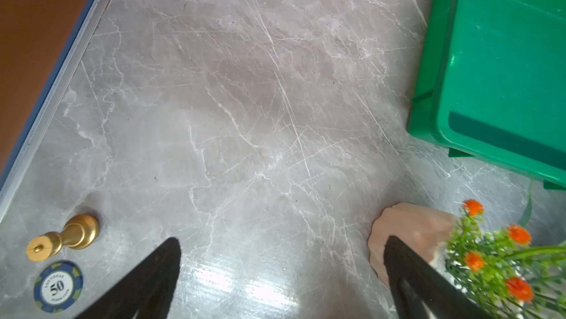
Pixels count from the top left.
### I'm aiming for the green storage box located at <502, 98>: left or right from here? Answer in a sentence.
Compared with the jaws, the green storage box located at <502, 98> is off to the right.

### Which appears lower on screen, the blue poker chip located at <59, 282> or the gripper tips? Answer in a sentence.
The blue poker chip located at <59, 282> is lower in the shot.

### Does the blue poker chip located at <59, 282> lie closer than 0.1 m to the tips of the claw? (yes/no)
no

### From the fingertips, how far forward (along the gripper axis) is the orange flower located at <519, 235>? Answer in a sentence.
Looking down the gripper's axis, the fingertips are behind the orange flower located at <519, 235> by 0.7 cm.

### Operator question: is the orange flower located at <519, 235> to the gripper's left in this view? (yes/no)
no

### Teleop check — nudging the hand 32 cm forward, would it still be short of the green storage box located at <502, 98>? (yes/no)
no

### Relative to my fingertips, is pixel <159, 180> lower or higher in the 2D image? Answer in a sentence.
In the 2D image, pixel <159, 180> appears higher than the fingertips.

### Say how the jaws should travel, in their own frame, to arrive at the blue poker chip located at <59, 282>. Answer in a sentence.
The fingertips will meet the blue poker chip located at <59, 282> after a gripper-frame move of 20.8 cm left, 11.8 cm down and 5.2 cm forward.

